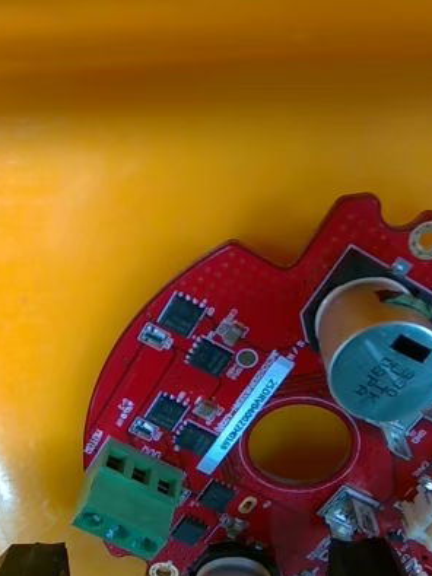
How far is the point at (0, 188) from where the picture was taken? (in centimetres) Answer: 8.7 cm.
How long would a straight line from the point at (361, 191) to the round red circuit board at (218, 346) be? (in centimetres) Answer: 3.5 cm.
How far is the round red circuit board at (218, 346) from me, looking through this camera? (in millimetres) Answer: 97 mm.
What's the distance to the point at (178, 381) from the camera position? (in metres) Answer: 0.099 m.
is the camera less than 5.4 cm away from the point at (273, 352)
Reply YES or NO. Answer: NO.
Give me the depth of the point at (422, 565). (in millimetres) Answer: 113 mm.
